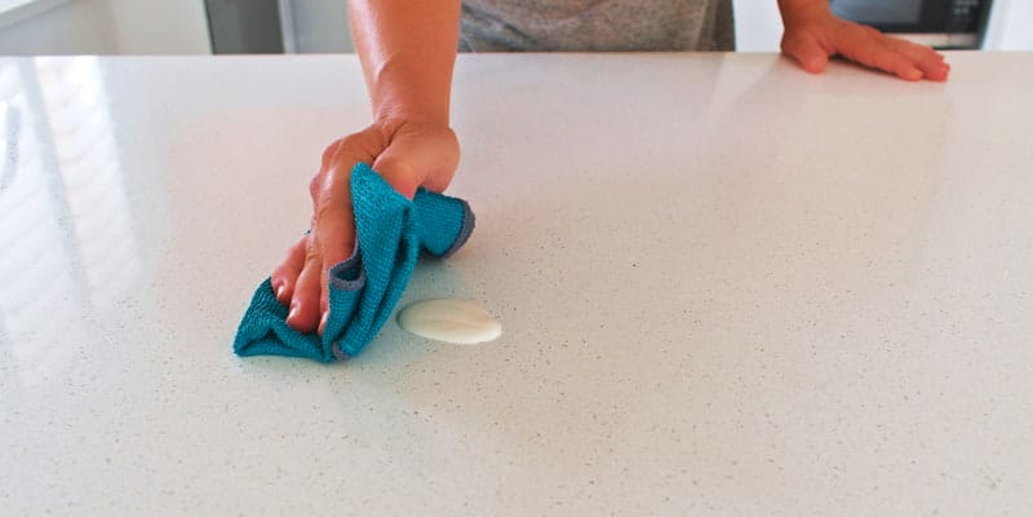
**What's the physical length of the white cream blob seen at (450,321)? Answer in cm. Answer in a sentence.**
The length of the white cream blob seen at (450,321) is about 7.6 cm.

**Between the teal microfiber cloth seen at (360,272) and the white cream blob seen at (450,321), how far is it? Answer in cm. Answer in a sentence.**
The vector from the white cream blob seen at (450,321) to the teal microfiber cloth seen at (360,272) has a length of 8.0 cm.

